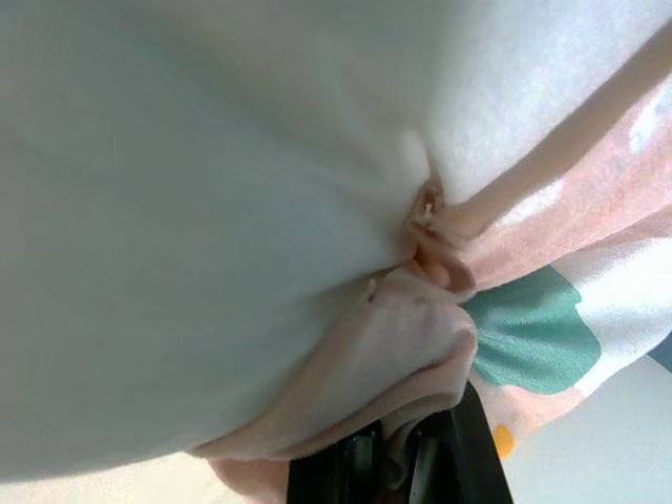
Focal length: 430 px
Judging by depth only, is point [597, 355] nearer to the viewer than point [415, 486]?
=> nope
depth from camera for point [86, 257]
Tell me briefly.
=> Depth: 10.5 cm.
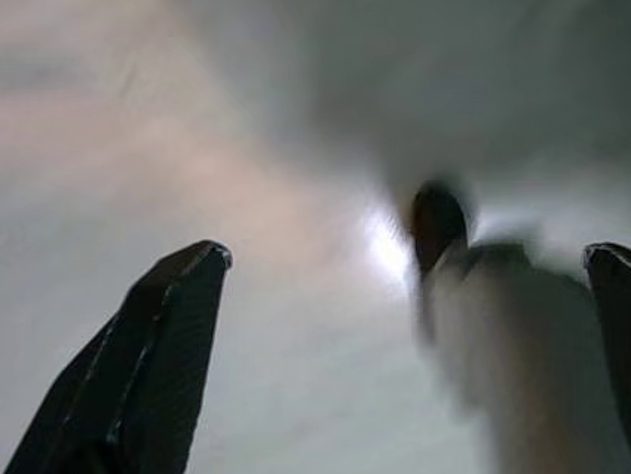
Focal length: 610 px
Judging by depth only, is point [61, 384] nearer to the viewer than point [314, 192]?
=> yep
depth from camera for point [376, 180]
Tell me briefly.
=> Depth: 60.9 cm.
